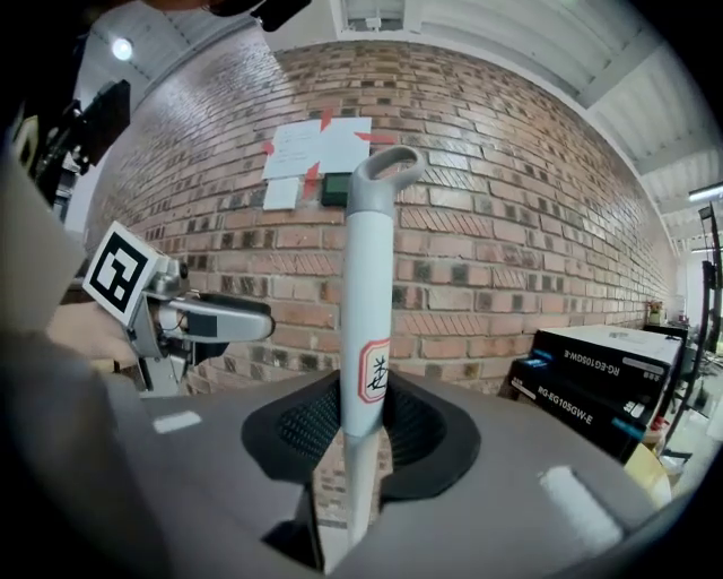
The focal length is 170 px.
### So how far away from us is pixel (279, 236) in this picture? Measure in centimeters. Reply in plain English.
From where the picture was taken, pixel (279, 236) is about 38.5 centimeters away.

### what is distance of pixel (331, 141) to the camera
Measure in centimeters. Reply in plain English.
The range from the camera to pixel (331, 141) is 37.8 centimeters.

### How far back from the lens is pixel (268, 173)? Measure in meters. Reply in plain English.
The depth of pixel (268, 173) is 0.389 meters.

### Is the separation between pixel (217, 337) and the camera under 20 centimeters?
yes

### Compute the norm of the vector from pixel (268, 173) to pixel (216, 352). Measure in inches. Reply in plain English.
The distance separating pixel (268, 173) and pixel (216, 352) is roughly 18.3 inches.

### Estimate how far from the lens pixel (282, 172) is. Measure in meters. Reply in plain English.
In camera coordinates, pixel (282, 172) has a depth of 0.386 meters.

